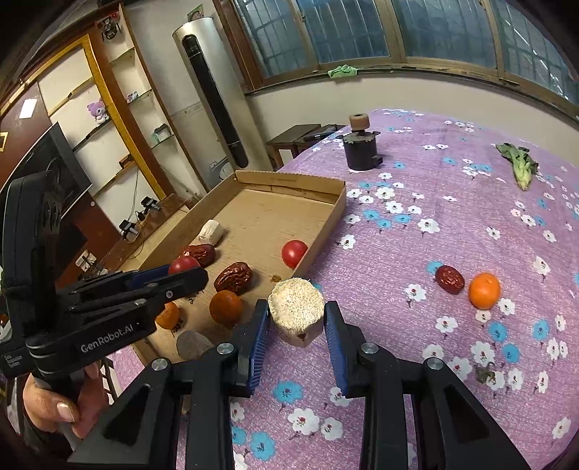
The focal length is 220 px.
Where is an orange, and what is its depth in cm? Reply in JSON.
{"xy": [484, 290], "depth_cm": 13.8}
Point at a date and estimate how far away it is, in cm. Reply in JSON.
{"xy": [449, 279], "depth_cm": 16.3}
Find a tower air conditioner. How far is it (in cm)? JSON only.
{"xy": [214, 90], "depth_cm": 131.8}
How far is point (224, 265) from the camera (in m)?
0.27
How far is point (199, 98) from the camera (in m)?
1.56
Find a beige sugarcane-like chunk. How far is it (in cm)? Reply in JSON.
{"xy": [297, 307], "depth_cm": 11.2}
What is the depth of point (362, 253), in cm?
23.3
